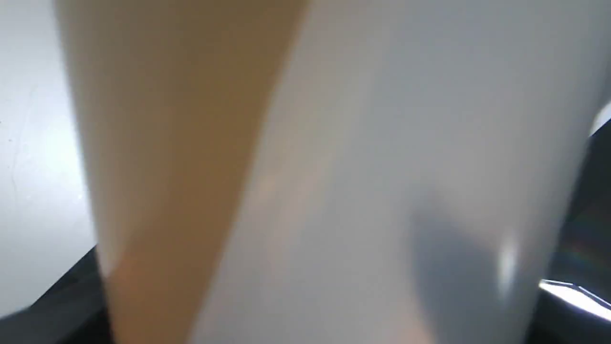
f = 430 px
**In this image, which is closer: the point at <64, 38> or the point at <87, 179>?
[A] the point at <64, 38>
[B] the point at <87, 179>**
[A] the point at <64, 38>

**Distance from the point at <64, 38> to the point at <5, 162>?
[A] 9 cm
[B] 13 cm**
[A] 9 cm

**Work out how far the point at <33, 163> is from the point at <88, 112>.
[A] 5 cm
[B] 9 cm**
[A] 5 cm

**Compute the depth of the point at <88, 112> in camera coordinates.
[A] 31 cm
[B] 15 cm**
[A] 31 cm

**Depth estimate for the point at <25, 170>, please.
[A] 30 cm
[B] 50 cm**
[A] 30 cm

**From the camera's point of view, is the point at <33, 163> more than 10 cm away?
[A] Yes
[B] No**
[A] Yes

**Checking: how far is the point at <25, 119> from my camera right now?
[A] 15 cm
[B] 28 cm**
[B] 28 cm

